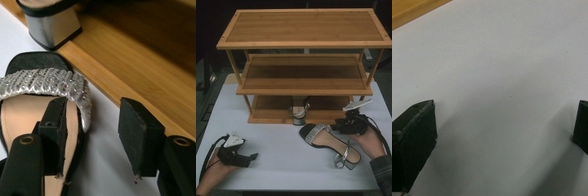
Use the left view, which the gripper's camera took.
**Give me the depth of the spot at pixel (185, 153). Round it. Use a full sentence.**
From the lens, the spot at pixel (185, 153) is about 7 cm away.

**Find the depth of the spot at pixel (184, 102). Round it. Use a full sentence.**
The z-distance from the camera to the spot at pixel (184, 102) is 17 cm.

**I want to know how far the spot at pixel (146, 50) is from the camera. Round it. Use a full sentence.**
The spot at pixel (146, 50) lies at roughly 20 cm from the camera.

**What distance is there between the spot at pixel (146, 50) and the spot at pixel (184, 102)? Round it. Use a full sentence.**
Measured point to point, the spot at pixel (146, 50) and the spot at pixel (184, 102) are 7 cm apart.

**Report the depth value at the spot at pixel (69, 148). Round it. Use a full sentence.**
The distance between the lens and the spot at pixel (69, 148) is 14 cm.

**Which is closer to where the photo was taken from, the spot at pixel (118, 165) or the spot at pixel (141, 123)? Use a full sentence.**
When the spot at pixel (118, 165) and the spot at pixel (141, 123) are compared by distance to the camera, the closer is the spot at pixel (141, 123).

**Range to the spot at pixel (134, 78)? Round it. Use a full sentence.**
The picture puts the spot at pixel (134, 78) at a depth of 19 cm.

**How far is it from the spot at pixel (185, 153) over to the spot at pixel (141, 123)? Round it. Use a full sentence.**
The spot at pixel (185, 153) and the spot at pixel (141, 123) sit about 2 cm from each other.

